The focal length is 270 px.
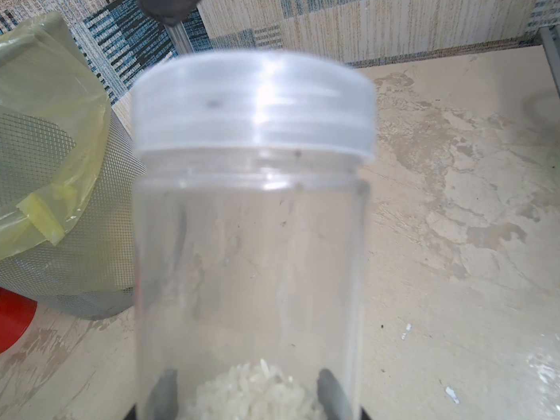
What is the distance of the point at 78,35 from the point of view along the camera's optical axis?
19.26 inches

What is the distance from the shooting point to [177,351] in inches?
2.36

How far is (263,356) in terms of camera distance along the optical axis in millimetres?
63

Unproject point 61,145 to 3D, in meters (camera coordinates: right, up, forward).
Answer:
(-0.189, 0.052, 0.210)

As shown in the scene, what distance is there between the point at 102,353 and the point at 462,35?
2.448 ft

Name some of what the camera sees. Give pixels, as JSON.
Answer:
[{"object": "rice", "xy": [253, 407]}, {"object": "clear jar", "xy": [253, 246]}]

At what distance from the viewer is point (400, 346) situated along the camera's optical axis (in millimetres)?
256

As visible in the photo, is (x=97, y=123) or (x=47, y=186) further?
(x=97, y=123)

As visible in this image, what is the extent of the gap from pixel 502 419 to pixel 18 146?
41.2cm

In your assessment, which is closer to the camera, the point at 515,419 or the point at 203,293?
the point at 203,293

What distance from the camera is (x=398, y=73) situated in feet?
1.59

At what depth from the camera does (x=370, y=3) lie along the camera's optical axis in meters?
0.53

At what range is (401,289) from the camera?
0.28 m

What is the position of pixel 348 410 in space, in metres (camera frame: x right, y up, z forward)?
(0.017, -0.049, 0.072)

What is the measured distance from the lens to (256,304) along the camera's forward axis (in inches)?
2.44

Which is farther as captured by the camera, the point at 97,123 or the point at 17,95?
the point at 97,123

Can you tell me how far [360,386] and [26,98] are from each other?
35.3 cm

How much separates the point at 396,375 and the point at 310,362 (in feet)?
0.73
